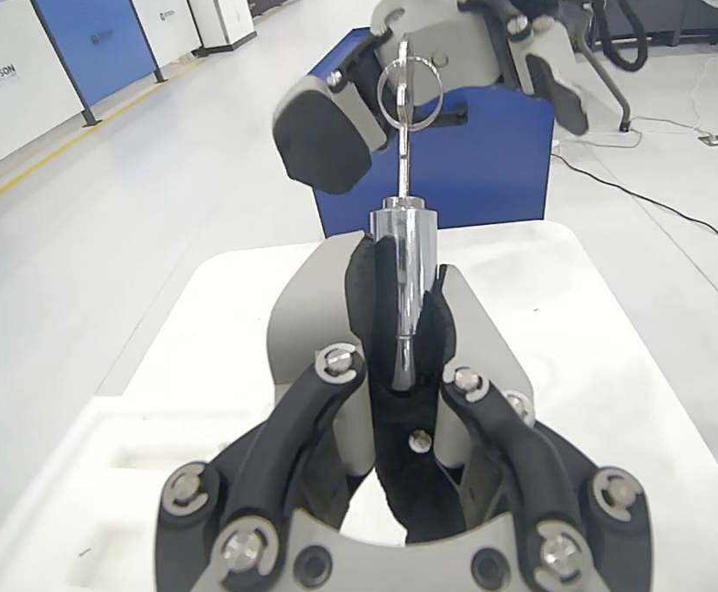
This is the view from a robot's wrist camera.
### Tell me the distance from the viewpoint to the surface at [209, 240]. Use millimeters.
The depth is 1951 millimeters.

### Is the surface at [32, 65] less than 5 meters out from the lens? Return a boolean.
true

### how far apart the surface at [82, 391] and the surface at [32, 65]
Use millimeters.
About 3251 millimeters.

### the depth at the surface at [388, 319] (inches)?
Estimated at 4.4 inches.

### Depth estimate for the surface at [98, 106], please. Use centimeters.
It's roughly 418.4 centimeters from the lens.

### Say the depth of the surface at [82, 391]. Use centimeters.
Close to 138.1 centimeters.

